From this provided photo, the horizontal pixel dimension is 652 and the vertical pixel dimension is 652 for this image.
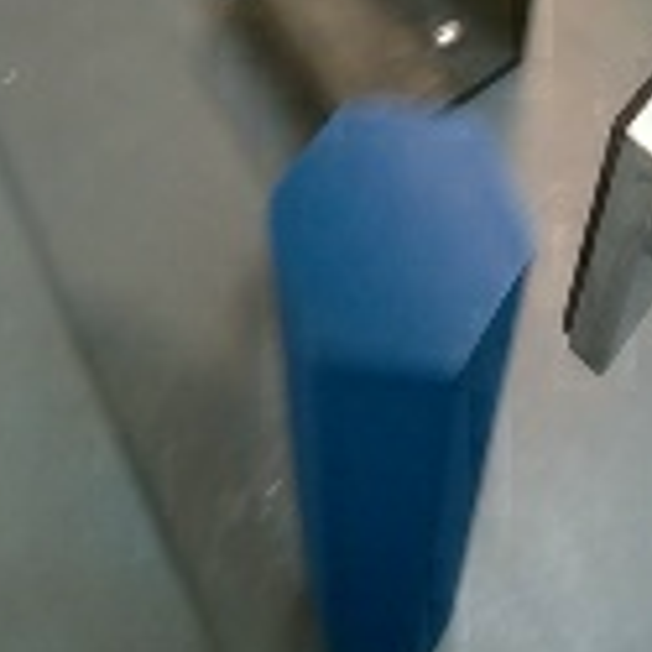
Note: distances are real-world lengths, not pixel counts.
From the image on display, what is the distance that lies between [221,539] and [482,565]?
9.0cm

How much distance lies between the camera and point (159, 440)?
30.4cm

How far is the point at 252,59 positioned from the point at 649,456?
0.220 m

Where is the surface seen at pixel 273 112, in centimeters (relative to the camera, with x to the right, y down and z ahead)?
(-2.3, -7.3, 36.9)

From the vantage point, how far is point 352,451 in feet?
0.524

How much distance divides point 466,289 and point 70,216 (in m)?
0.246

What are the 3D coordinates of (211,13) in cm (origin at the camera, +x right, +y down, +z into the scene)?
(-5.6, -11.6, 39.8)

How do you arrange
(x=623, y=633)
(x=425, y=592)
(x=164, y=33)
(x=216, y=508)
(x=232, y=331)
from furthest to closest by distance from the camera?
(x=164, y=33)
(x=232, y=331)
(x=216, y=508)
(x=623, y=633)
(x=425, y=592)

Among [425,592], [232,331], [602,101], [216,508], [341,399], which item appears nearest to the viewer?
[341,399]

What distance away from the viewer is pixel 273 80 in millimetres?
378

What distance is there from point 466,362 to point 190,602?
16.9 cm

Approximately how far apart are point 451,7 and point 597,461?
18.1 cm

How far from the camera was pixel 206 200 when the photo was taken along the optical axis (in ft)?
1.145

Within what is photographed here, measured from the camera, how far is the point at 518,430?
299mm

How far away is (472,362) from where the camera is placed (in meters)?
0.142

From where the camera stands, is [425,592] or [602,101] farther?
[602,101]

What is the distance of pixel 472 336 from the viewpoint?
14.0 cm

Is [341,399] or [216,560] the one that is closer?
[341,399]

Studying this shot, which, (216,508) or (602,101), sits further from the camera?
(602,101)

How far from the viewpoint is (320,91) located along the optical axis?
36.8 cm

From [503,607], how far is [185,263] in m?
0.160

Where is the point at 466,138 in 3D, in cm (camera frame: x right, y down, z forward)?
(2.8, -2.8, 15.8)

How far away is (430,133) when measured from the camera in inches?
6.28
